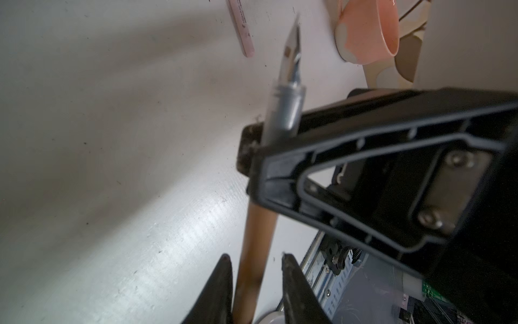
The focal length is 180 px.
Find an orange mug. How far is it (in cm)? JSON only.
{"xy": [367, 25], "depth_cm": 27.8}
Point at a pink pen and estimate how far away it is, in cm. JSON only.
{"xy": [247, 37], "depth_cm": 19.7}
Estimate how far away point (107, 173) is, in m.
0.126
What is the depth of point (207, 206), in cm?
17.2
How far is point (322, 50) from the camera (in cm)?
30.7
